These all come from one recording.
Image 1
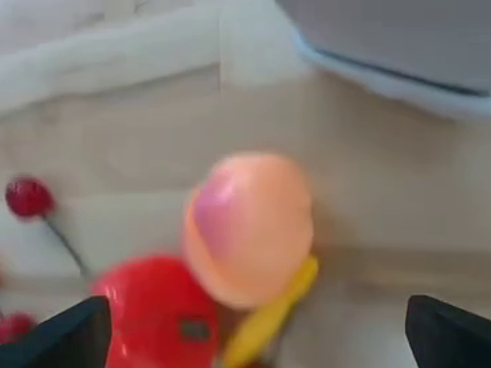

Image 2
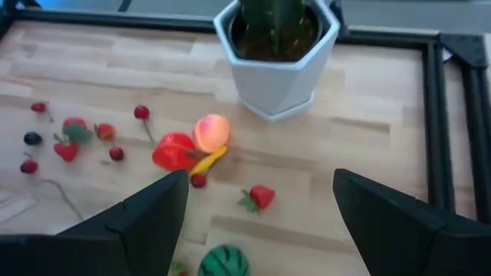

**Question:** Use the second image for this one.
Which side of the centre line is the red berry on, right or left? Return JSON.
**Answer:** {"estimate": "left"}

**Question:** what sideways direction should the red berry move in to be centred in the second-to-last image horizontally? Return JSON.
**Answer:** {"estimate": "right"}

